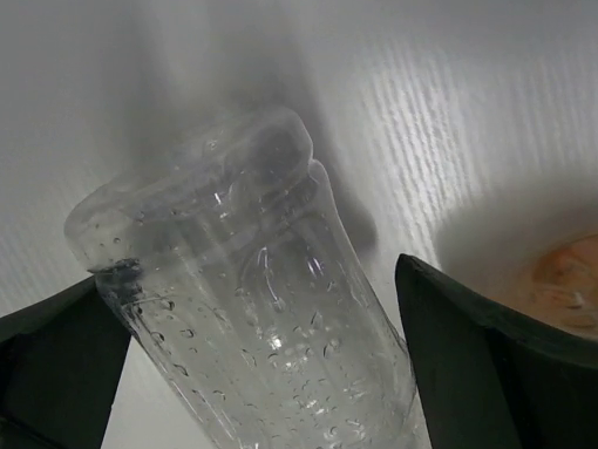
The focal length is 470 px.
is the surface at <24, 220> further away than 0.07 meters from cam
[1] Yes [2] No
[1]
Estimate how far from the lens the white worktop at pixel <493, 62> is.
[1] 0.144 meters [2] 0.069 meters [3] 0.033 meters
[1]
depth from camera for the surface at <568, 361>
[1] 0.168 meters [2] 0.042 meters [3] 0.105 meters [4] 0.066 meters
[4]
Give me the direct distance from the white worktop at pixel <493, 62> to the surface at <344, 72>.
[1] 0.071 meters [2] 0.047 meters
[2]
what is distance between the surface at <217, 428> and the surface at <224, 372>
0.022 meters
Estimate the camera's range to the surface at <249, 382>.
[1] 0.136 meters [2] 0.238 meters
[1]
